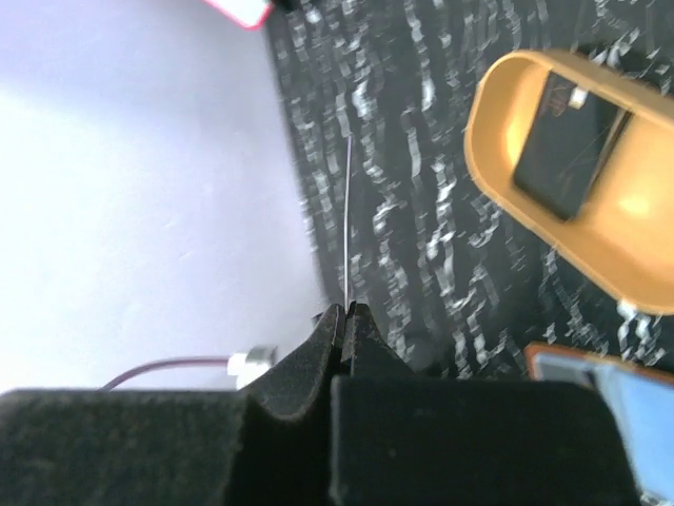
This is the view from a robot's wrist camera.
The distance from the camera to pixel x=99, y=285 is 72.3 cm.
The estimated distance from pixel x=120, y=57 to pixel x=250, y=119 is 20.5 cm.
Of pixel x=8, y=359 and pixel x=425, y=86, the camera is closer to pixel x=425, y=86.
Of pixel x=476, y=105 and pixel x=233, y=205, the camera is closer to pixel x=476, y=105.
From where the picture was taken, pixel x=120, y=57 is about 69.2 cm away.
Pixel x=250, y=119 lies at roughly 78.9 cm from the camera.
